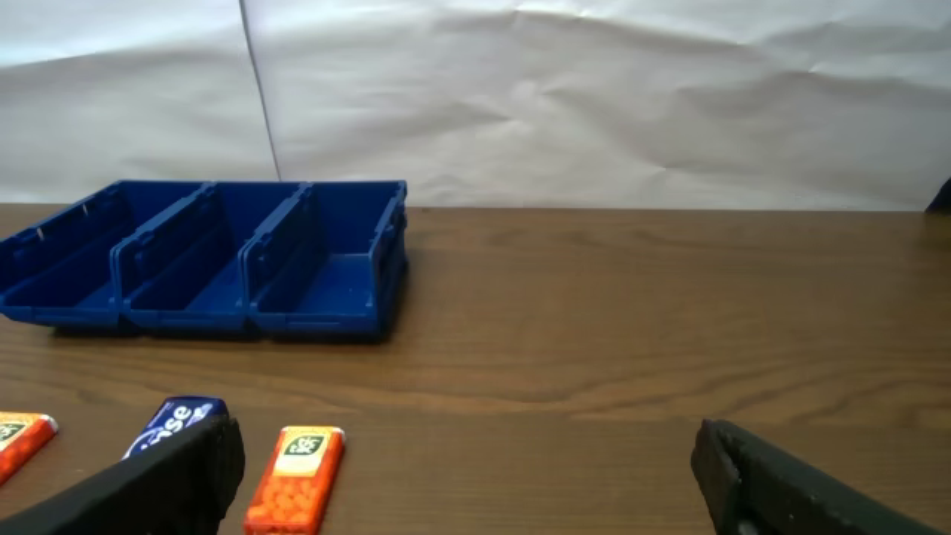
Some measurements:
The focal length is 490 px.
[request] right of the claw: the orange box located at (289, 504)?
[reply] nope
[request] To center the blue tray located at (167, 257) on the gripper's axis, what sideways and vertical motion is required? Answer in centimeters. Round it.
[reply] You'd move 26 centimeters to the left and 11 centimeters down.
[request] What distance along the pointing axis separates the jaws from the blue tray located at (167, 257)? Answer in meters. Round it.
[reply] Approx. 0.28 meters.
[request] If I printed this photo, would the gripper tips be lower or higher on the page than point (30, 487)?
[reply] The gripper tips are higher in the photo.
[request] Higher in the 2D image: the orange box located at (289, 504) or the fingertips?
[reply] The fingertips are higher in the 2D image.
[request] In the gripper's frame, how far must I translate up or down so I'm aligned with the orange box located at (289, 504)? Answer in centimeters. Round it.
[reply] It's 15 centimeters down in the gripper's frame.
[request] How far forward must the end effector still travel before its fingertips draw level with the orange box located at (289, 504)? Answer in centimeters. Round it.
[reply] Approx. 9 centimeters.
